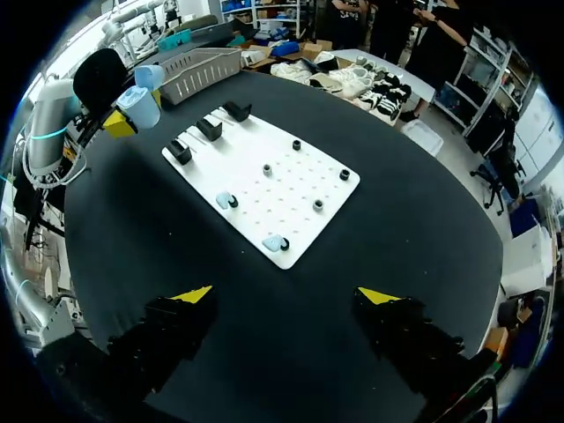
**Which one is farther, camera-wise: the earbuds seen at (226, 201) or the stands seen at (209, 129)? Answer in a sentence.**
Of the earbuds seen at (226, 201) and the stands seen at (209, 129), the one farther from the camera is the stands.

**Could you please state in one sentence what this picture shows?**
The picture shows a robot workspace in a cluttered room, with a white board of small parts placed on a dark table.

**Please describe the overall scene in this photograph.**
A white board holding small black and light-blue items rests on a dark table, with gripper parts bearing yellow tips visible at the near edge. Robotic arm equipment stands to the left, while a basket and a collection of shoes can be seen towards the back. People in dark clothing and storage shelves appear in the background of the room.

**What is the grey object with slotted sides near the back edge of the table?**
It is a plastic basket.

